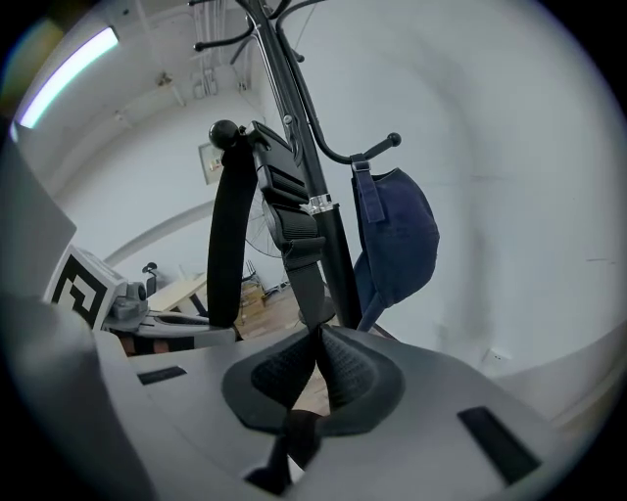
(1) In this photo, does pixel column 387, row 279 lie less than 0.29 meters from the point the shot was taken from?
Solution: yes
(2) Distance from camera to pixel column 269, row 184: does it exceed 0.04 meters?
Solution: yes
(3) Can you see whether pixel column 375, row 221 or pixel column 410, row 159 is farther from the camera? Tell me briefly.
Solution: Pixel column 410, row 159.
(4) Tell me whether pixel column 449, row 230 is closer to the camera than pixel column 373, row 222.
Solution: no
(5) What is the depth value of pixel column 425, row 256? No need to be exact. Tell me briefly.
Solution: Depth: 0.16 meters.
